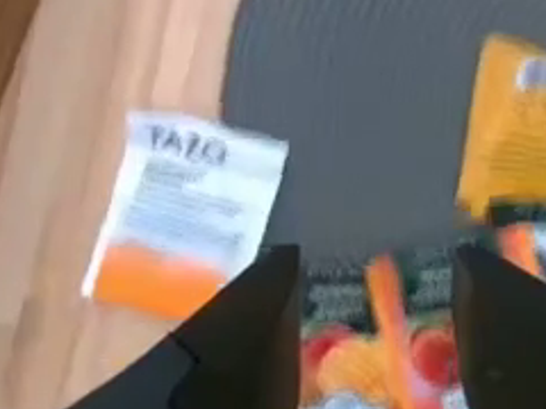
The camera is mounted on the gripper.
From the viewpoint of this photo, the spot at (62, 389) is 30.1 centimeters away.
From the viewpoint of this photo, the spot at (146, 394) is 6.6 centimeters away.
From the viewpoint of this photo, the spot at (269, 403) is 7.8 centimeters away.
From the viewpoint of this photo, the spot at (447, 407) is 27.7 centimeters away.
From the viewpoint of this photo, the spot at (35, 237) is 30.9 centimeters away.
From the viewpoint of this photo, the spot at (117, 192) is 30.5 centimeters away.
